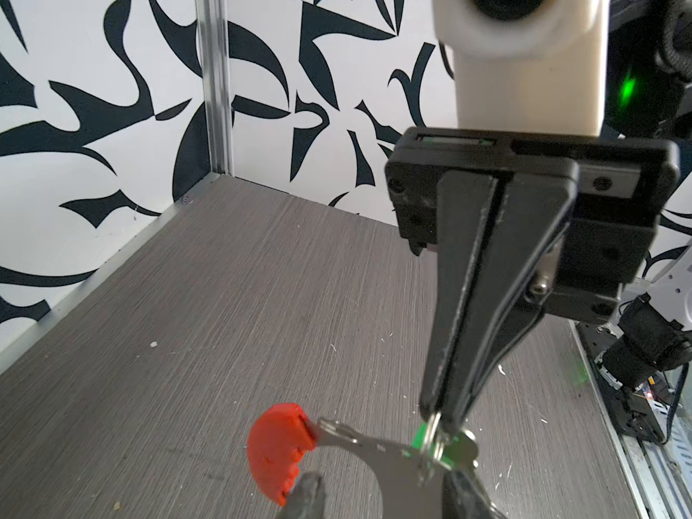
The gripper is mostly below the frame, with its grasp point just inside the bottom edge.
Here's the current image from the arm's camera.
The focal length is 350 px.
[request] What's the camera depth reading for the red segment?
[reply] 12.8 centimeters
[request] Does reaching the red segment mean moving the hand left or right?
[reply] left
